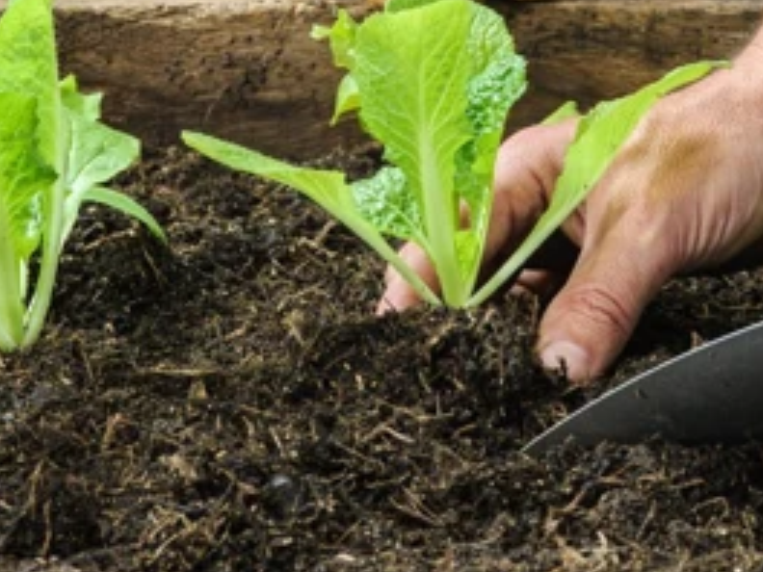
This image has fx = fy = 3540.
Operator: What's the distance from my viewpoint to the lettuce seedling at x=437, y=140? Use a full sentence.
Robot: The depth of the lettuce seedling at x=437, y=140 is 1149 mm.
